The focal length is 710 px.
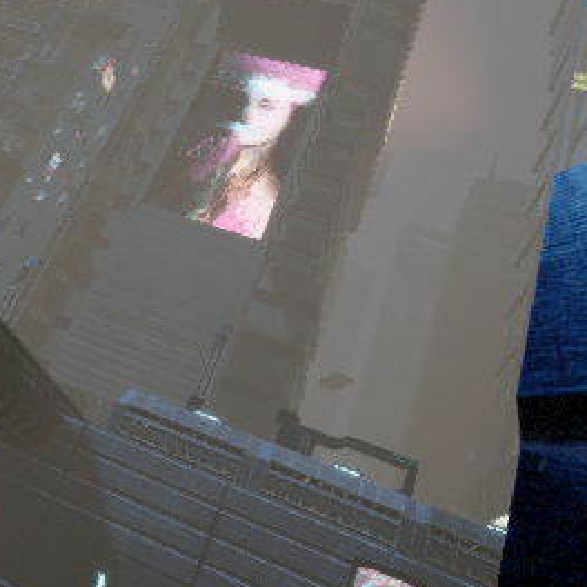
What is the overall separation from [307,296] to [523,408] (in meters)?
44.4

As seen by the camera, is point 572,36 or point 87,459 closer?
point 87,459

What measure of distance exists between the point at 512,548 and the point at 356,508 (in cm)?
2736

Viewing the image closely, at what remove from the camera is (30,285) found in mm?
44980

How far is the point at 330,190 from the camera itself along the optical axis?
164 ft

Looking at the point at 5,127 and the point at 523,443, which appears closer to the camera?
the point at 523,443

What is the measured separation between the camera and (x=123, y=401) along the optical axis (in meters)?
29.4

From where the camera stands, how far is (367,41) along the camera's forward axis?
54.9m

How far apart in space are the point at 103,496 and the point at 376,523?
9.99 meters

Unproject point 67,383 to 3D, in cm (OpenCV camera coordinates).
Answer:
(-1305, 497, 4022)

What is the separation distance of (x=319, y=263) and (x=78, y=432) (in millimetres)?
24447

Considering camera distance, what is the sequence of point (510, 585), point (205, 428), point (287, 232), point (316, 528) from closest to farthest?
1. point (510, 585)
2. point (316, 528)
3. point (205, 428)
4. point (287, 232)

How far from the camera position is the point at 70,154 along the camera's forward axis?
48249mm

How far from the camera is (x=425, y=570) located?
27.0 meters

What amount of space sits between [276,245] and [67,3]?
2590cm

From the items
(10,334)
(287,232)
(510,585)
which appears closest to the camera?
(510,585)

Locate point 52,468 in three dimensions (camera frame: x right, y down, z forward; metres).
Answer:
(-9.45, 6.58, 27.59)

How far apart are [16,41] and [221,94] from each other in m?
18.3

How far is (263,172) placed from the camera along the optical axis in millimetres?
69040

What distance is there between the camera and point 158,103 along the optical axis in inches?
2400

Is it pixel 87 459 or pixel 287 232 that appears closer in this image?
pixel 87 459

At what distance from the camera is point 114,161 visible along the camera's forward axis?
51438 mm

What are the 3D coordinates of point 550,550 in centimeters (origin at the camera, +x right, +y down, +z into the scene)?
(48, 48, 159)
